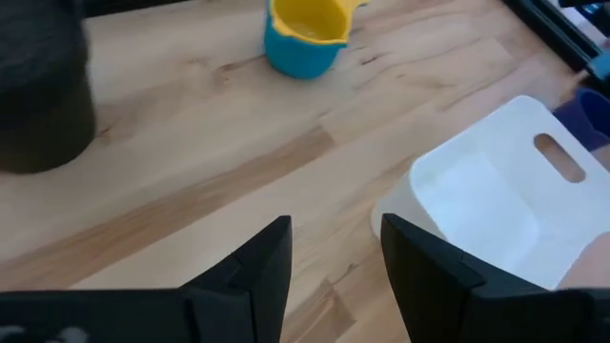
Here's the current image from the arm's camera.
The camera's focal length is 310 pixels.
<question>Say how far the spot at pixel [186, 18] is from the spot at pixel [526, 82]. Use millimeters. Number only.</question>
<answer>515</answer>
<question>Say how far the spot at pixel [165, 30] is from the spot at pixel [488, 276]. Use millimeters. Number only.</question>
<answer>372</answer>
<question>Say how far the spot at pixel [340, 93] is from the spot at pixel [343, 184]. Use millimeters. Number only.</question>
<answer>119</answer>
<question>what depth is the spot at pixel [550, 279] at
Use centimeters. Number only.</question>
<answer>25.6</answer>
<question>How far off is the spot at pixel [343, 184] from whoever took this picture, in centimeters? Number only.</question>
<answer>30.9</answer>
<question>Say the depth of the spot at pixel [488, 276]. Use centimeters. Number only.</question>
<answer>6.2</answer>
